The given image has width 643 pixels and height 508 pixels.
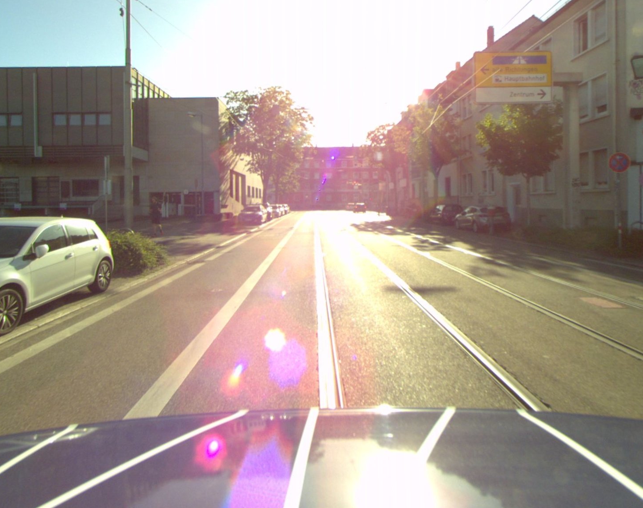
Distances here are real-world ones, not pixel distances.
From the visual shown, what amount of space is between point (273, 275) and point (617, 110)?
15493mm

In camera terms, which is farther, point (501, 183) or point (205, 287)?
point (501, 183)

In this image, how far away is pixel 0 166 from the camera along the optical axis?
3760 cm

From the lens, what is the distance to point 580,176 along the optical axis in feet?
60.8

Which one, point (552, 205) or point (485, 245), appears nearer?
point (485, 245)

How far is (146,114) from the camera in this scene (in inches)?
1467

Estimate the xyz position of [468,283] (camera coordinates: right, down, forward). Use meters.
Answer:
(2.97, 0.55, 8.36)

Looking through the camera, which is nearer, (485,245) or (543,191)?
(485,245)

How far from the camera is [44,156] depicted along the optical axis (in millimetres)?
34006

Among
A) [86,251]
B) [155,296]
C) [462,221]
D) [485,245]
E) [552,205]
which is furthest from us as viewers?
[462,221]

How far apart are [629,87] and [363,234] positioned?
12244 mm

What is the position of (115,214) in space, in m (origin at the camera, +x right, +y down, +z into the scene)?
(-18.28, -3.59, 35.01)

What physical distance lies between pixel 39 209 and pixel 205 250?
3271 centimetres

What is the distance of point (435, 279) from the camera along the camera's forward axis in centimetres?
874

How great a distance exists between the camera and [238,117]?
1337 inches

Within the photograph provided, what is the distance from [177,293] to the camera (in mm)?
8100

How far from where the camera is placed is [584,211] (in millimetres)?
18308

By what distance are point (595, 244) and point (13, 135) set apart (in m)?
42.3

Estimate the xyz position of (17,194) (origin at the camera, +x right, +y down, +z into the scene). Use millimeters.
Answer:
(-32727, -6492, 42131)

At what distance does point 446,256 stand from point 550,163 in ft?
27.8

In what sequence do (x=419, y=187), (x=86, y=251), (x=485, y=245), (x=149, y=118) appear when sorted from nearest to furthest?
(x=86, y=251) < (x=485, y=245) < (x=149, y=118) < (x=419, y=187)

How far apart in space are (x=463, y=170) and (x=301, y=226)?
585 inches

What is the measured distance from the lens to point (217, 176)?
38141mm
